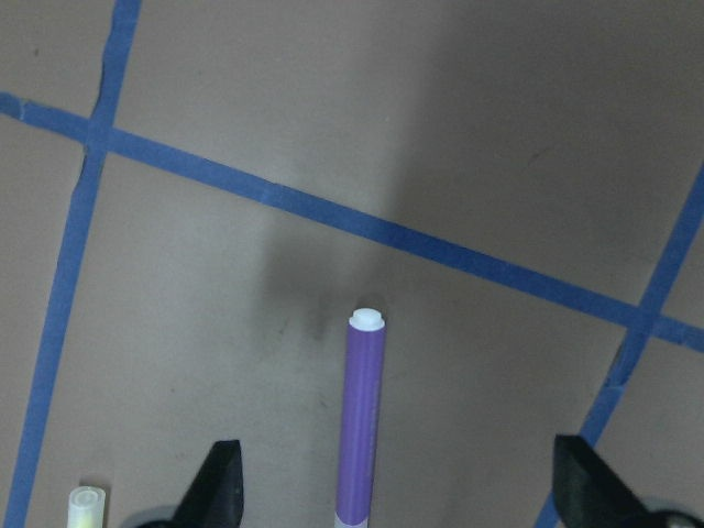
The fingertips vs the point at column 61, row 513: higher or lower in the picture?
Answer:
higher
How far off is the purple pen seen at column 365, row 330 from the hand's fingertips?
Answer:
approximately 5.9 cm
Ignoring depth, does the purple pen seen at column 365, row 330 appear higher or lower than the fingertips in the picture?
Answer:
higher
